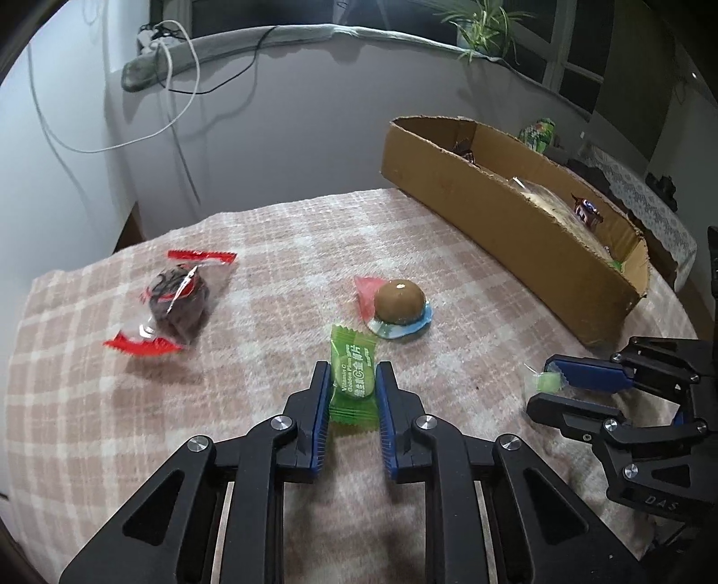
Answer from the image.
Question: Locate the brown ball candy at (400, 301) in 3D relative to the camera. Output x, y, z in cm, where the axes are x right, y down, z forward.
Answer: 2.4, 0.1, 14.3

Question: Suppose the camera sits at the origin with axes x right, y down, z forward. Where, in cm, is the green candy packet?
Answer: 0.0, 4.3, 10.6

